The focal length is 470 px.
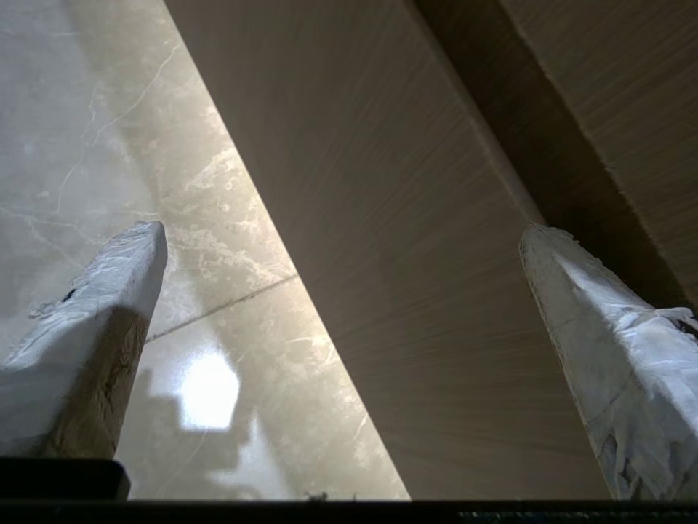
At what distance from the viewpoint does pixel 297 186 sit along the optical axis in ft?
1.06

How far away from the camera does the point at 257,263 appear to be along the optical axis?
0.60m

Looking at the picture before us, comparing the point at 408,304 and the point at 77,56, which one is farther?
the point at 77,56

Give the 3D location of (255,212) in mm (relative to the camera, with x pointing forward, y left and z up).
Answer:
(618, 127, 67)

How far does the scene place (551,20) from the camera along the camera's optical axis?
12.7cm

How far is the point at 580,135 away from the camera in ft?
0.44

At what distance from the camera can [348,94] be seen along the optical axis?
22.4 centimetres

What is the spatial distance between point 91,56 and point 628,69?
69.2 centimetres

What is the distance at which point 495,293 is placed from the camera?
0.623 ft

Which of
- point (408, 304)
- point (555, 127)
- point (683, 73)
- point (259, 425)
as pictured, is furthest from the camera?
point (259, 425)

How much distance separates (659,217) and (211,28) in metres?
0.33

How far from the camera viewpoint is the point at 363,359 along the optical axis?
34.1 cm

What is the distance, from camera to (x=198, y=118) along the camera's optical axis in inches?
24.86

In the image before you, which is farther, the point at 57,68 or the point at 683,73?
the point at 57,68

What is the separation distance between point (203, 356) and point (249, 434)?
0.11 meters

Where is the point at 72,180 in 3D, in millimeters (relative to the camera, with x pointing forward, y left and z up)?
(555, 348, 102)

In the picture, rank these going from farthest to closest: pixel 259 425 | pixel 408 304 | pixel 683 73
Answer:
1. pixel 259 425
2. pixel 408 304
3. pixel 683 73

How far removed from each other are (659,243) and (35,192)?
2.048 ft

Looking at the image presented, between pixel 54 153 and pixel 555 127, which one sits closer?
pixel 555 127

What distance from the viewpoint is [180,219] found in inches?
22.97

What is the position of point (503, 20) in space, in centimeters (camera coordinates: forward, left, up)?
(14.1, -4.5, 7.1)

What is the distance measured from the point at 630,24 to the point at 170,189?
1.855 feet

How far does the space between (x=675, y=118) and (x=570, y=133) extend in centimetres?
2.9
